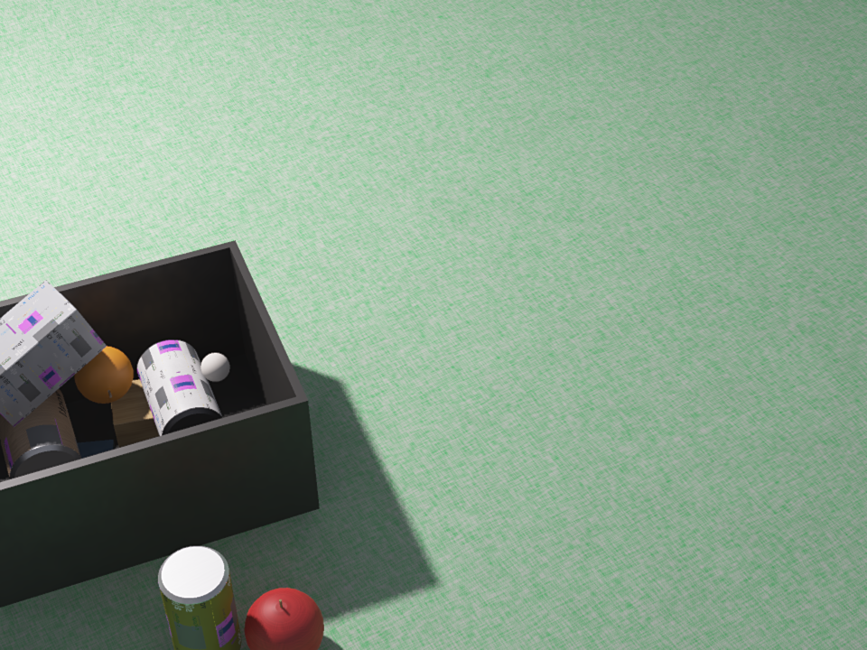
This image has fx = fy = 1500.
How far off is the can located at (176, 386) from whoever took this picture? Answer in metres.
Approx. 1.55m
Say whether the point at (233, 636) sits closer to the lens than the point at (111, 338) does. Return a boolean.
True
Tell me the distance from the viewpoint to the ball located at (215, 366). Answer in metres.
Approx. 1.57m
